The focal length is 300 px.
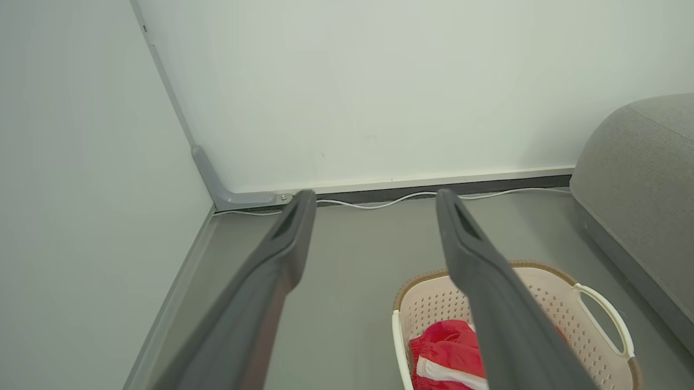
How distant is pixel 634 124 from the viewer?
0.457m

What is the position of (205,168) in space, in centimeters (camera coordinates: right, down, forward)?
(-30.7, -5.8, 67.5)

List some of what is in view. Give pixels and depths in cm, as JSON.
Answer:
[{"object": "basket", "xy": [588, 335], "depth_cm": 38.0}]

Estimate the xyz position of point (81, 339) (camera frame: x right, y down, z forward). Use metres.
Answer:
(-0.312, 0.171, 0.362)

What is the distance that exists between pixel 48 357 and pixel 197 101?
18.24 inches

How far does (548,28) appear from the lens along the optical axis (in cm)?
54.2

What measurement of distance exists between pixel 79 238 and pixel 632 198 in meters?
0.795

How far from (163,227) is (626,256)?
2.614 ft

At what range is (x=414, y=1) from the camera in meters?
0.516

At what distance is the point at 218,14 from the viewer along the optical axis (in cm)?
52.1

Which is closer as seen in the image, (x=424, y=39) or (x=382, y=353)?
(x=382, y=353)

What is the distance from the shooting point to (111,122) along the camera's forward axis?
437 millimetres

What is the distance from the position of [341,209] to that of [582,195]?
1.707 feet

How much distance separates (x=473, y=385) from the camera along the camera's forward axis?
1.049 ft

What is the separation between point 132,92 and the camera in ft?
1.578

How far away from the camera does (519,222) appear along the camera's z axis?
672 mm

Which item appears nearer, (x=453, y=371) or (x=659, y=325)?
(x=453, y=371)

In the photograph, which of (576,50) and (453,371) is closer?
(453,371)
